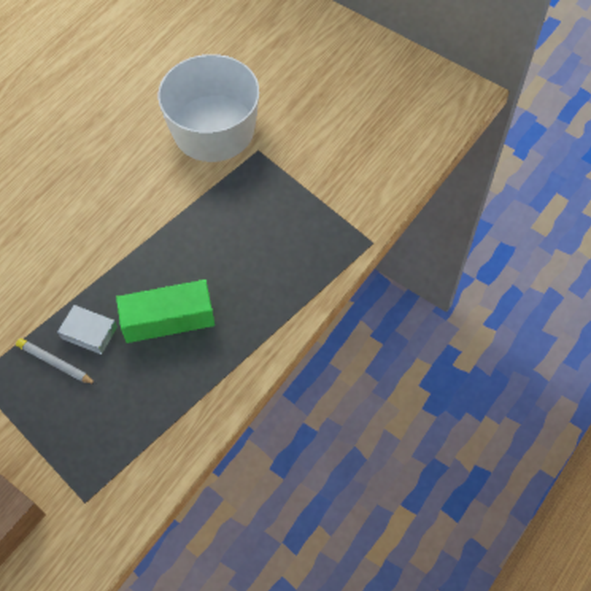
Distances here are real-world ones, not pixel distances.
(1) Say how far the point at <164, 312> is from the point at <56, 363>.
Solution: 0.140 meters
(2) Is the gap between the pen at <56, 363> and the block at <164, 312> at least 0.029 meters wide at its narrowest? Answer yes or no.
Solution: yes
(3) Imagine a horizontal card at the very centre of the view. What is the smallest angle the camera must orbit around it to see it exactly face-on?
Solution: 29°
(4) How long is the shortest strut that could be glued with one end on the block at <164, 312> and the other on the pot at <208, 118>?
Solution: 0.196 meters
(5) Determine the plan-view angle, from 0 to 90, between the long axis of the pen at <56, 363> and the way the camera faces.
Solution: 60°
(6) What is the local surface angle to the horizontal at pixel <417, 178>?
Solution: 0°
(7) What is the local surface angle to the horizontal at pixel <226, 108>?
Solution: 0°
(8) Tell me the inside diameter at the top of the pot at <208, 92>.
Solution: 0.126 meters
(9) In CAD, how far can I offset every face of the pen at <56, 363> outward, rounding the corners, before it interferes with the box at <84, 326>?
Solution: 0.024 meters
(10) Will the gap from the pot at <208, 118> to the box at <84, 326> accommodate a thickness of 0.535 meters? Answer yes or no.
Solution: no
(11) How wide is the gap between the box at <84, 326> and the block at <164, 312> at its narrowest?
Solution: 0.008 meters
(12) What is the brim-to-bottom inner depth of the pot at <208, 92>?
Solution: 0.067 meters
